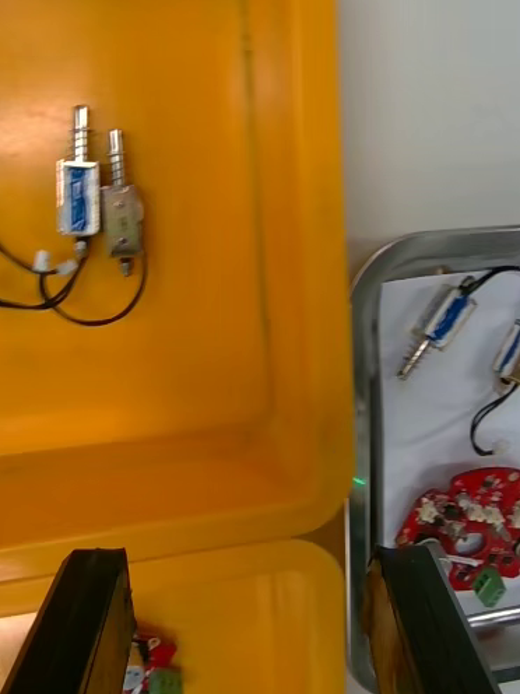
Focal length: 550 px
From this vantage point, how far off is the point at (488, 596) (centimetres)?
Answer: 32.3 cm.
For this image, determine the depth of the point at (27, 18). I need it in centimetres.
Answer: 21.0 cm.
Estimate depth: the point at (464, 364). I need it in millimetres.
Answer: 291 mm.
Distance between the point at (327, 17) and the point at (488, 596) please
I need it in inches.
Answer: 12.3 in.
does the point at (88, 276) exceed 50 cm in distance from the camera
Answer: No.
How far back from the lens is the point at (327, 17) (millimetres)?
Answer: 169 mm.
